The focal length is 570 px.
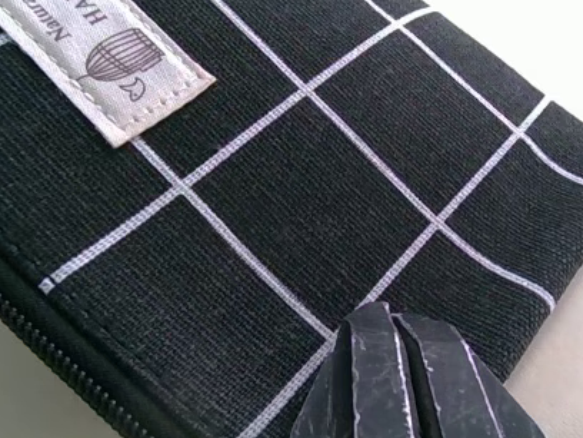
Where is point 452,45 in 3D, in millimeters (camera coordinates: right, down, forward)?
(40, -44, 142)

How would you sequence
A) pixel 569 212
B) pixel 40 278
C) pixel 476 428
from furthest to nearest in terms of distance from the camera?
pixel 569 212 → pixel 40 278 → pixel 476 428

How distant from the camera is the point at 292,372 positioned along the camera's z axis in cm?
9.2

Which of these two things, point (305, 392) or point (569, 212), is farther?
point (569, 212)

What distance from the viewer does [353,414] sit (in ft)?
0.209

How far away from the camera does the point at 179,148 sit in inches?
4.30

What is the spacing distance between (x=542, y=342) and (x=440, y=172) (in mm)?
45

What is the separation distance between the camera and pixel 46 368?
0.101m

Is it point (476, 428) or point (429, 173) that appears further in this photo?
point (429, 173)

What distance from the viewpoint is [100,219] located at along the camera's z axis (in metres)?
0.098

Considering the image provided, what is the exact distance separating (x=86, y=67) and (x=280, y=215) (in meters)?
0.046

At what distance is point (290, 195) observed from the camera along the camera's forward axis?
0.111 meters

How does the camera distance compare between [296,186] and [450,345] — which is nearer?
[450,345]

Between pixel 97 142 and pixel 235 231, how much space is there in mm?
29

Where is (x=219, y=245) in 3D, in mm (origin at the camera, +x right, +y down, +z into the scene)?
(-13, 5, 102)

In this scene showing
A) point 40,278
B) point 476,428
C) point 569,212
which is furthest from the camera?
point 569,212

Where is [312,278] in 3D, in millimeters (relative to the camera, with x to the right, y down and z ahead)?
(4, 11, 104)

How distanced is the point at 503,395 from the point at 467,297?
0.143ft

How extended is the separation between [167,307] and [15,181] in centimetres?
3.3

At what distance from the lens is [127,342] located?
8.7 cm

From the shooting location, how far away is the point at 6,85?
0.349 feet

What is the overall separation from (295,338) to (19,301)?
0.142 ft

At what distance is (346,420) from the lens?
64mm
